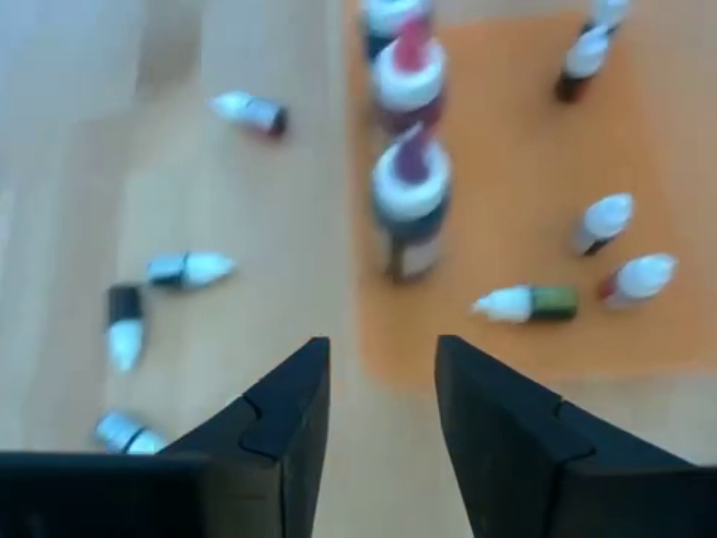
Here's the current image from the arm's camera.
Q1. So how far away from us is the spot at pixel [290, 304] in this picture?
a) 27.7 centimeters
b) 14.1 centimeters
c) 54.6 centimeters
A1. a

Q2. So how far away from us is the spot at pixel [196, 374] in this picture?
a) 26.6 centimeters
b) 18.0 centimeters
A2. a

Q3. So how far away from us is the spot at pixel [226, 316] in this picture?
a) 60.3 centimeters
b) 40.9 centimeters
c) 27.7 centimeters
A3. c

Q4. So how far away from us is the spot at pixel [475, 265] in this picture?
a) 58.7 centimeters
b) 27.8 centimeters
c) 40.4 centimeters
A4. b

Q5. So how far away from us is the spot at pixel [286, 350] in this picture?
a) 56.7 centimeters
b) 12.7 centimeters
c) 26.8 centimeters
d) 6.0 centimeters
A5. c

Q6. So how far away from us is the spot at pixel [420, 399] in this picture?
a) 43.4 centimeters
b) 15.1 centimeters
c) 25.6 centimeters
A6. c

